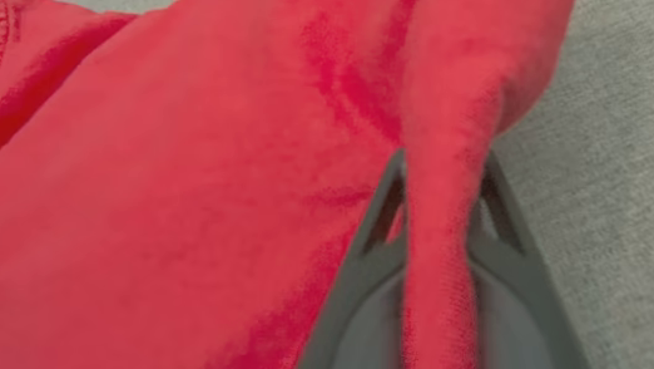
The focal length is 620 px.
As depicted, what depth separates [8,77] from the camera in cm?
20.5

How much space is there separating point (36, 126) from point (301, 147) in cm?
9.3

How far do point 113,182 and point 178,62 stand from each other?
1.42 inches

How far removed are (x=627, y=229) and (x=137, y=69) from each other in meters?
0.138

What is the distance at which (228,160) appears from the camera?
14.8 cm

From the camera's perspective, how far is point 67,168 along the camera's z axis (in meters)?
0.173

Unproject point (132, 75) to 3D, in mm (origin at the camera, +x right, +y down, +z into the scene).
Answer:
(-55, -31, 182)

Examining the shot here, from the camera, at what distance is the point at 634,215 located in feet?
0.419

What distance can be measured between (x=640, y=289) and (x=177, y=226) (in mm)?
100

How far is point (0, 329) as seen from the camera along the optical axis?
15.3 centimetres

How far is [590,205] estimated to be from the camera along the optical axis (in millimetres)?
133

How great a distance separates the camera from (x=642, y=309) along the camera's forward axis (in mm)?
119

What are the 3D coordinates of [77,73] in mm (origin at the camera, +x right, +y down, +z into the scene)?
(-75, -34, 197)

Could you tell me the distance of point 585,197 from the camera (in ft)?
0.440

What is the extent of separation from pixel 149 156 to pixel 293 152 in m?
0.040

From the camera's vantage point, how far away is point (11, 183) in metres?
0.180

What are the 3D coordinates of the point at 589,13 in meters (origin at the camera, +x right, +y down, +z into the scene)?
(0.071, -0.046, 0.157)
